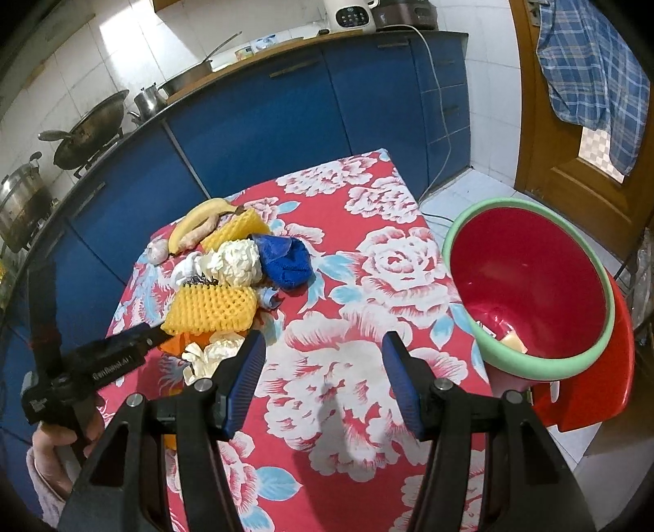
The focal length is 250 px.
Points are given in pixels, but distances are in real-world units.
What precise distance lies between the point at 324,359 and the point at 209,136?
0.60 meters

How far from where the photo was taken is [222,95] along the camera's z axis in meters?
0.48

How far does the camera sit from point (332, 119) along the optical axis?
26.33 inches

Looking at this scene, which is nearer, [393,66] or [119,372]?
[119,372]

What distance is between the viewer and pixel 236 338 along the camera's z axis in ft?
0.69

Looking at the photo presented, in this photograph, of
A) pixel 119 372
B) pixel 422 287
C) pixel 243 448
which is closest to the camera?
pixel 119 372

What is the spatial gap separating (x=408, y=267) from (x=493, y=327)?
0.31m

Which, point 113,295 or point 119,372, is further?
point 113,295

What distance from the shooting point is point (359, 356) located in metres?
0.20

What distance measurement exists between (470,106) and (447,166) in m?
0.37

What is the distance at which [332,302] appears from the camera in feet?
0.80

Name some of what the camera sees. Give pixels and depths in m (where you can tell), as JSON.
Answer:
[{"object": "red floral tablecloth", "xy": [368, 262], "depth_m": 0.261}, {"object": "red stool", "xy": [593, 380]}]

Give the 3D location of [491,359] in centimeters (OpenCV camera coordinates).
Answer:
(14.5, 7.7, 17.4)

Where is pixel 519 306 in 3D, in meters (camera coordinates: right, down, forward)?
(0.368, 0.066, 0.367)

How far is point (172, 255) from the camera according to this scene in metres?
0.41

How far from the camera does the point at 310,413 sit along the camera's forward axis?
178 millimetres

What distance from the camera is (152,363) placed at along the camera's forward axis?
0.841ft

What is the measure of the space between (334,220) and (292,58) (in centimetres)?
54.1
